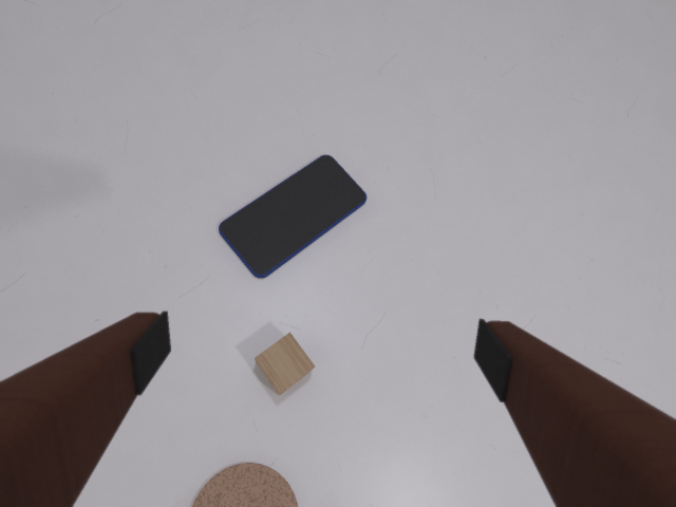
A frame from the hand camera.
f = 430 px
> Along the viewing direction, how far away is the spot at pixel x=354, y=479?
Approx. 40.1 cm
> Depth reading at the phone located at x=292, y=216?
Approx. 47.4 cm
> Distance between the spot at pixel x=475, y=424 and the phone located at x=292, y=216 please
Approx. 28.6 cm
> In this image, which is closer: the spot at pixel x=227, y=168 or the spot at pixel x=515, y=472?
The spot at pixel x=515, y=472
